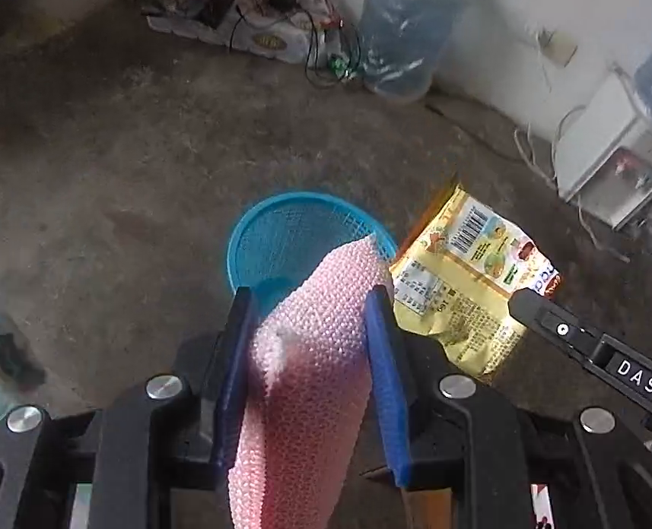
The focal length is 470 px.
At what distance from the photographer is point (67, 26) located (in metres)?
1.041

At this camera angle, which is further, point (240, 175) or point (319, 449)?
point (240, 175)

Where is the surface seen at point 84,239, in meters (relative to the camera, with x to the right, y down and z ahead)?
(-0.443, -0.034, 0.782)

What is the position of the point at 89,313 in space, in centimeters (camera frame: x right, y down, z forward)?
(-39.7, 9.6, 72.2)

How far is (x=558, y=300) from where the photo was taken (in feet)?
3.523

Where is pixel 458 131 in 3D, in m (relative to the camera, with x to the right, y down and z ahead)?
(0.395, -0.386, 1.306)

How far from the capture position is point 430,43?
45.43 inches

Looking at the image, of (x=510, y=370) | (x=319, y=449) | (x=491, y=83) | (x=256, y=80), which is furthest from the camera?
(x=491, y=83)

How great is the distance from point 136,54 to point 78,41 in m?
0.179

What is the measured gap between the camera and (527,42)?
1.219 metres

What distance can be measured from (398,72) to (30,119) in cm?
97.1

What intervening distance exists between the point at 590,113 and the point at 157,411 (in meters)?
1.512

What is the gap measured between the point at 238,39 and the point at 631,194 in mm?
1258

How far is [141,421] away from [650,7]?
152.2cm

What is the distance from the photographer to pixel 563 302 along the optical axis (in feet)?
3.537

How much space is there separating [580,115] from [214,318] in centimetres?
129.0

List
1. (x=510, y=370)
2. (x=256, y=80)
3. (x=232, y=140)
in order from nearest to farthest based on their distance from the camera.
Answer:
(x=510, y=370) < (x=232, y=140) < (x=256, y=80)

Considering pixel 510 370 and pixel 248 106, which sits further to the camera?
pixel 248 106

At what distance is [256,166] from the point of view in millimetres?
999

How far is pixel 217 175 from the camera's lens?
95.2 centimetres

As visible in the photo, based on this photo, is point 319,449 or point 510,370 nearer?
point 319,449

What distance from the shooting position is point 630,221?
130.9cm

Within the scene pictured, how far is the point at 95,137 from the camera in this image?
0.898 meters
